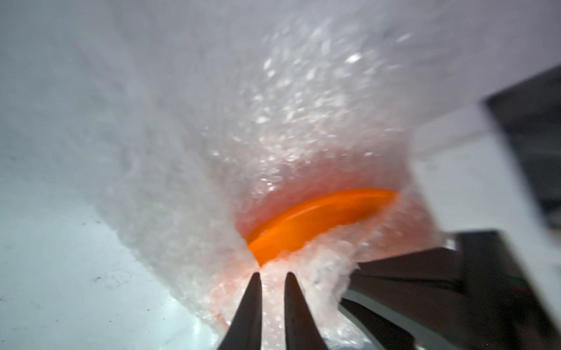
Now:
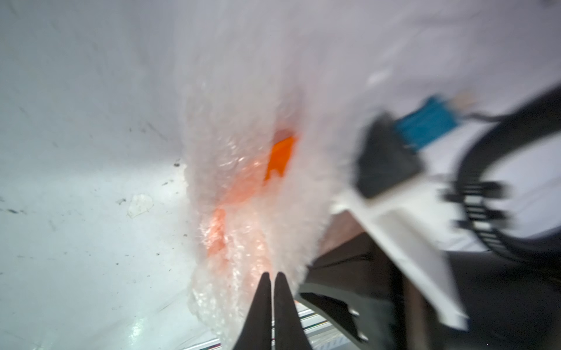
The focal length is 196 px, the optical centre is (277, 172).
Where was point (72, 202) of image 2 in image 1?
[46, 287]
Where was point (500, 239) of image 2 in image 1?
moved
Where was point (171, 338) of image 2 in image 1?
out of view
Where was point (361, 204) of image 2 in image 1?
moved
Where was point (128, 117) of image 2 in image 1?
[75, 213]
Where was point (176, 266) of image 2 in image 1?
[170, 315]
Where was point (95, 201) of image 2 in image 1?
[69, 283]
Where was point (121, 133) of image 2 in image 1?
[73, 228]
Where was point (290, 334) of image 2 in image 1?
on the gripper
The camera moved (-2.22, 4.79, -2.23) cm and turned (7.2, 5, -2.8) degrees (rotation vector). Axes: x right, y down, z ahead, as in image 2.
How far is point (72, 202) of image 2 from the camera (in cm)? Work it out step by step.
Same point in image 1: (46, 287)
Lens distortion: small, but non-square pixels can throw off triangulation
Estimated depth ≈ 10.8 cm
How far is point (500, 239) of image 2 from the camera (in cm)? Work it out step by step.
Same point in image 1: it moved, so can't triangulate
Estimated depth ≈ 8.2 cm
